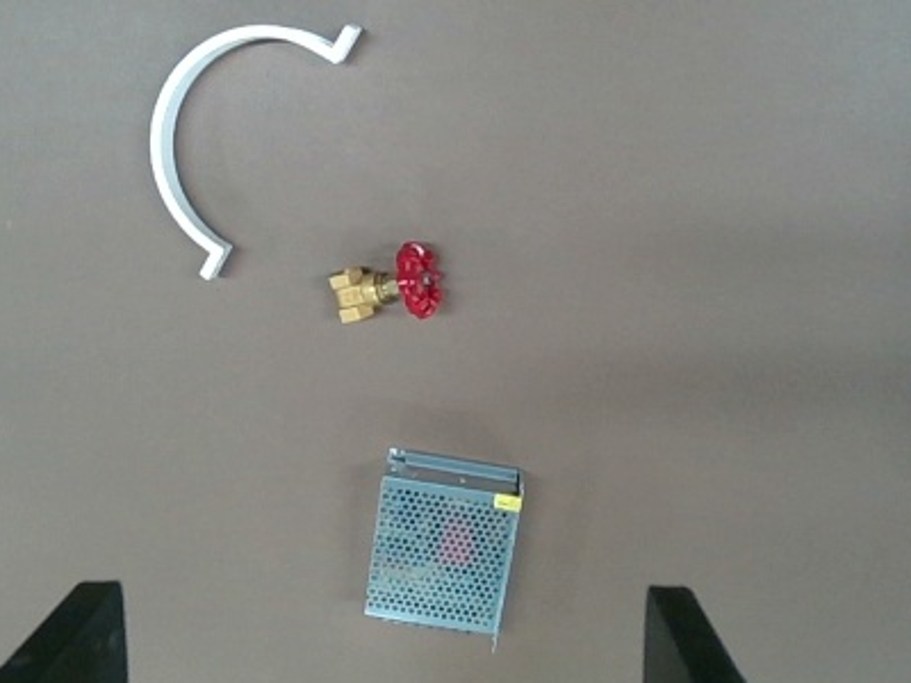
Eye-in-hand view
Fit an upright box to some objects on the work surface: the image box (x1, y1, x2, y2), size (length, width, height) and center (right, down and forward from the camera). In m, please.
- white curved plastic part: [150, 25, 362, 280], [0.195, 0.096, 0.024], [-0.152, -0.150, 0.590] m
- brass valve: [328, 241, 442, 323], [0.073, 0.049, 0.048], [-0.047, -0.039, 0.601] m
- metal power supply: [364, 449, 524, 644], [0.121, 0.099, 0.036], [-0.008, 0.145, 0.651] m

